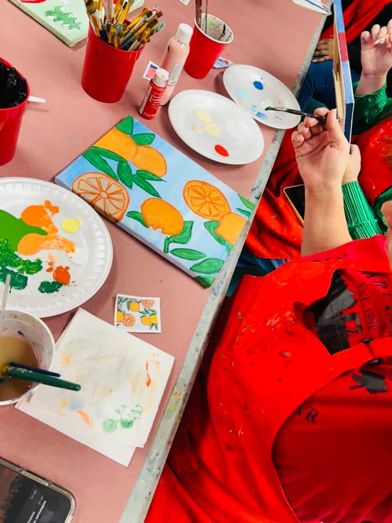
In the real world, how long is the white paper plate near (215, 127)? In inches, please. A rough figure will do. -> 8 inches
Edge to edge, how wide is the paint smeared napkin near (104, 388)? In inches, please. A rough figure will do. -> 7 inches
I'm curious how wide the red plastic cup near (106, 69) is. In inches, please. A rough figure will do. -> 4 inches
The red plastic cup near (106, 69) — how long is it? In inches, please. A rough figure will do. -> 5 inches
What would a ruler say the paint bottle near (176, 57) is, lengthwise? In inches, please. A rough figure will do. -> 6 inches
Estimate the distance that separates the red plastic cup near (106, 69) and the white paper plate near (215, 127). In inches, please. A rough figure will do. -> 11 inches
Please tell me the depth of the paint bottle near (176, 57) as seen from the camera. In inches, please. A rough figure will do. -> 44 inches
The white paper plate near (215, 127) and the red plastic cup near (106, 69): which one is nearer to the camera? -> The red plastic cup
